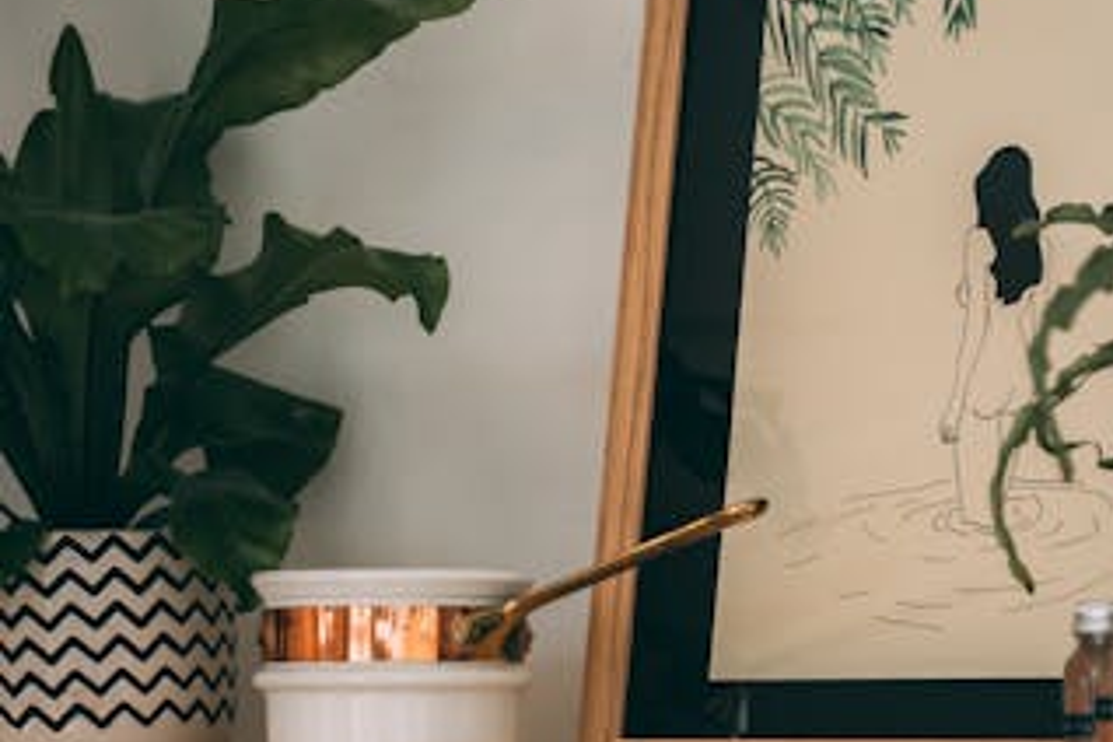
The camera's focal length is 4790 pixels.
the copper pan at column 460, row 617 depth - 2.0 meters
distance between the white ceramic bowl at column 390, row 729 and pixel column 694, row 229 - 0.3 meters
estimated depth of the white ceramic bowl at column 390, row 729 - 1.9 meters
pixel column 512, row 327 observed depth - 2.1 meters
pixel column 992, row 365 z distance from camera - 2.0 meters
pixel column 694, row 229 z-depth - 2.1 meters
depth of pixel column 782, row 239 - 2.0 meters
